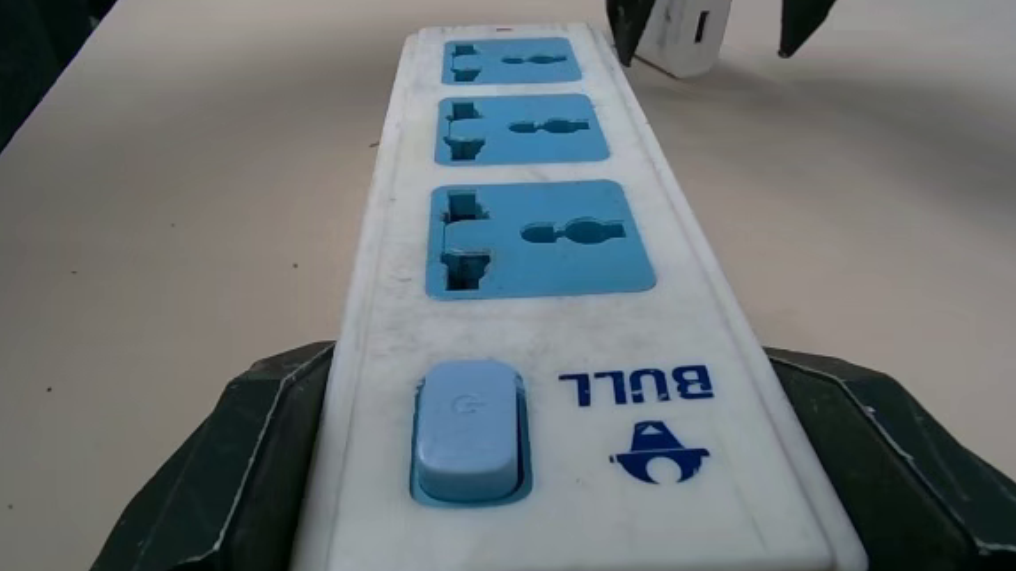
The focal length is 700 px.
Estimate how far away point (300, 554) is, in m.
0.063
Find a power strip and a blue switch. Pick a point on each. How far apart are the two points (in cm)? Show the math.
Power strip: at (570, 476), depth ~ 6.7 cm
Blue switch: at (470, 401), depth ~ 7.1 cm
Gap in the image plane ~ 1.2 cm
Depth gap = 7.1 - 6.7 = 0.4 cm
Distance = sqrt(gap in the image plane**2 + depth gap**2) = sqrt(1.2**2 + 0.4**2) = 1.3 cm
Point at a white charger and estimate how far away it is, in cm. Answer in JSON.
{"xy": [683, 34], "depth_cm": 24.8}
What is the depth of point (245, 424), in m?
0.067
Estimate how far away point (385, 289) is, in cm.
9.3
